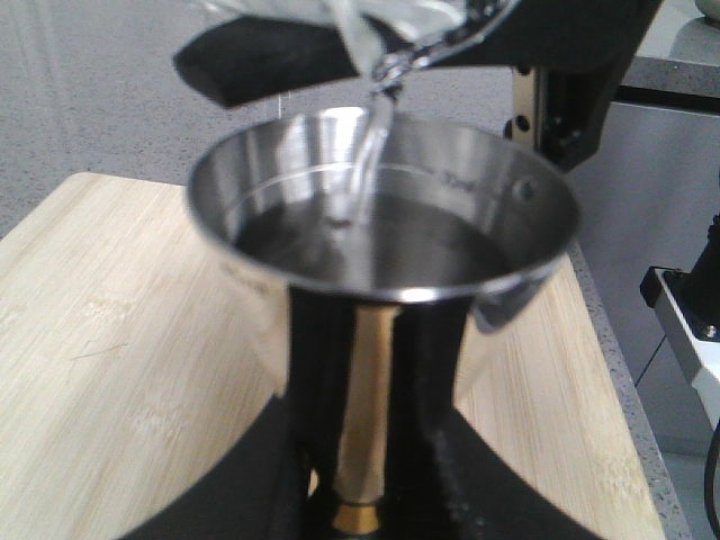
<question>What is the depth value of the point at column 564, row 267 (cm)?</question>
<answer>29.1 cm</answer>
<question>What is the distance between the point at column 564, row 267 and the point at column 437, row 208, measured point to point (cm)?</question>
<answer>19.4 cm</answer>
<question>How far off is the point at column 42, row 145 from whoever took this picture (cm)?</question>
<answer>37.0 cm</answer>
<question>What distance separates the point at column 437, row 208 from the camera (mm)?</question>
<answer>120 mm</answer>
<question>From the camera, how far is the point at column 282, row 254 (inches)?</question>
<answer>4.3 in</answer>
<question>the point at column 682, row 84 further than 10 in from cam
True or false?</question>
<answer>true</answer>
